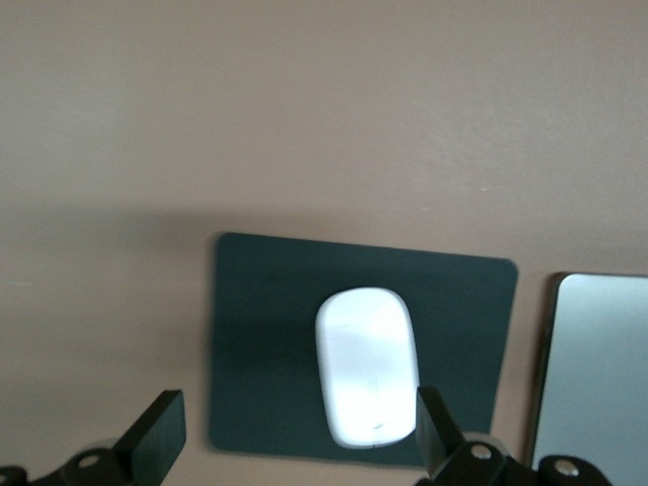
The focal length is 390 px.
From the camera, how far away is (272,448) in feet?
0.938

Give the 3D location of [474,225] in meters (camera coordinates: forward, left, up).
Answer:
(0.257, -0.097, 0.015)

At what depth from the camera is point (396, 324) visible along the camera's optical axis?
263 millimetres

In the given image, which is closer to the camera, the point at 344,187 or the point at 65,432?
the point at 344,187

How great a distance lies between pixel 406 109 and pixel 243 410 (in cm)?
23.3

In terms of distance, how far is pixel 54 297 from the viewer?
264 mm

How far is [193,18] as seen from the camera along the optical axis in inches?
9.21

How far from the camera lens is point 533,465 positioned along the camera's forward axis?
0.934ft

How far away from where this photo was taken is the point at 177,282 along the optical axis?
26.3cm

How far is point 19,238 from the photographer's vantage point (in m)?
0.257

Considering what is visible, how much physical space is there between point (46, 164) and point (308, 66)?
178 mm

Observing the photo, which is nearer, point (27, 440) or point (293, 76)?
point (293, 76)

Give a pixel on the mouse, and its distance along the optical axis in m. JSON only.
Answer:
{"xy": [367, 367], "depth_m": 0.263}

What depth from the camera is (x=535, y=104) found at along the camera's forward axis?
0.244 metres

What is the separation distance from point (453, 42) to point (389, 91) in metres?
0.048

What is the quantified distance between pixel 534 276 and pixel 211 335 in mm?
224

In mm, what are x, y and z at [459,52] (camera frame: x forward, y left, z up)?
(238, -81, 119)
